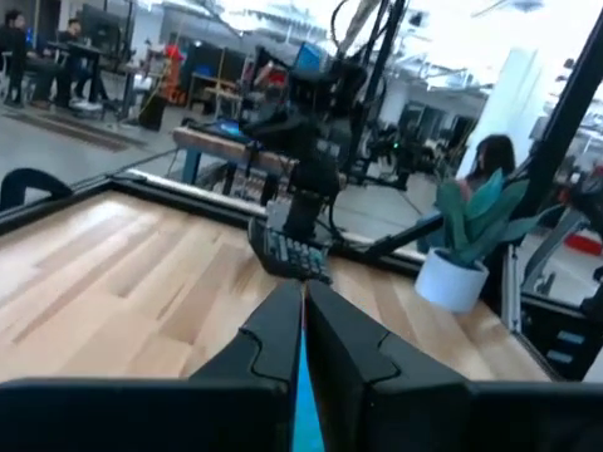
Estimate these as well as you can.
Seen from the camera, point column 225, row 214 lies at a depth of 0.77 m.
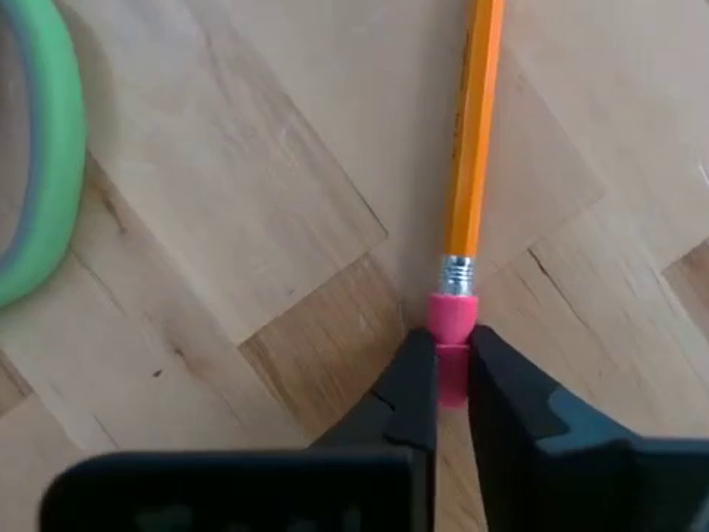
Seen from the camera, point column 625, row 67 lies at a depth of 0.10 m.
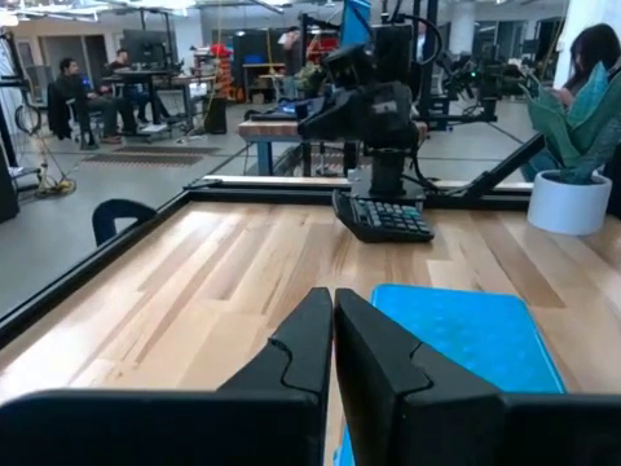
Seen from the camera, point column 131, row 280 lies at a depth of 0.51 m.
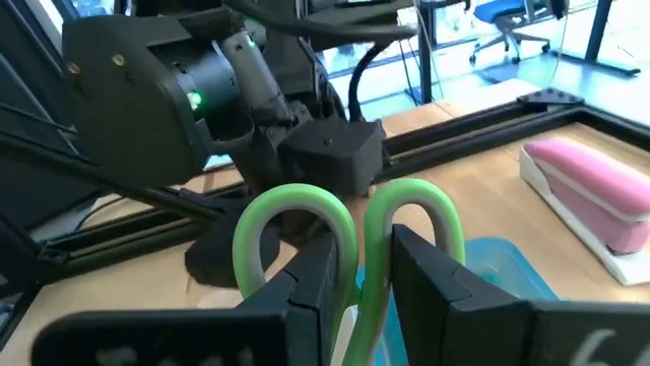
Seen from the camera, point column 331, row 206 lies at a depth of 0.10 m.
